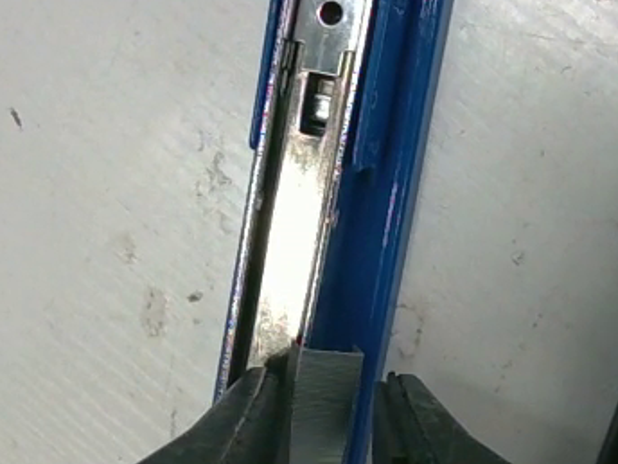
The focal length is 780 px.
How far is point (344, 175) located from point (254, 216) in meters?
0.02

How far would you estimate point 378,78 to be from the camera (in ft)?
0.47

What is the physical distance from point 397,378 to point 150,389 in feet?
0.25

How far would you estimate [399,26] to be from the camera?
0.484 ft

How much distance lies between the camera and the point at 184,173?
0.582 feet

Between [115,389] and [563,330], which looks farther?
[115,389]

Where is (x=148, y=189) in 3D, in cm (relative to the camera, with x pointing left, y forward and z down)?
(3.6, 18.1, -0.9)

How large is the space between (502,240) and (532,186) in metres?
0.01

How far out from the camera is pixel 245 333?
0.496 feet

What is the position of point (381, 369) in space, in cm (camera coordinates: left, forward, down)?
(-1.6, 16.5, 3.0)

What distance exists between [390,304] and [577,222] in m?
0.04

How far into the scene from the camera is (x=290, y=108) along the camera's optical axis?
0.468 feet

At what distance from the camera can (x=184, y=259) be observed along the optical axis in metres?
0.18

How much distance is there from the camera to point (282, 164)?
0.14 m

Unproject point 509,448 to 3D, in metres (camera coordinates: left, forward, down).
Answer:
(-0.043, 0.164, 0.047)

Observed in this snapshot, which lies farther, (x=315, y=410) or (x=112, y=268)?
(x=112, y=268)

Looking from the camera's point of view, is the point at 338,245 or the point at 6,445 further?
the point at 6,445

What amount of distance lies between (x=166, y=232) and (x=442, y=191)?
6.4cm

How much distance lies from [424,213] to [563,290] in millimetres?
32

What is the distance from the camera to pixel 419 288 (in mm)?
165

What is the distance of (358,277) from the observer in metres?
0.16
